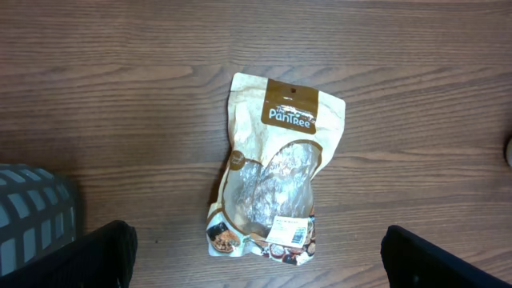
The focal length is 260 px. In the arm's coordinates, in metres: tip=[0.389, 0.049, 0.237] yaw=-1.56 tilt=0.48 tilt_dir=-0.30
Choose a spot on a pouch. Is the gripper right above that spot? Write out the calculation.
Pouch: at (275, 173)
Going straight down, the gripper lands at: (228, 172)
Error right in the image ≈ 0.055 m
Error up in the image ≈ -0.001 m
Image right, in the arm's axes = (cos(yaw), sin(yaw)) = (cos(-1.56), sin(-1.56)) = (0.011, -1.000)
Image up, in the arm's axes = (-sin(yaw), cos(yaw)) = (1.000, 0.011)
Move = error right × image right + error up × image up = 0.055 × (0.011, -1.000) + (-0.001) × (1.000, 0.011) = (0.000, -0.055) m
New position = tip + move = (0.389, 0.049) + (0.000, -0.055) = (0.389, -0.006) m
Length of the move = √(0.000² + (-0.055)²) = 0.055 m
Lined up (within 0.02 m)? 0.055 ≥ 0.02, so no
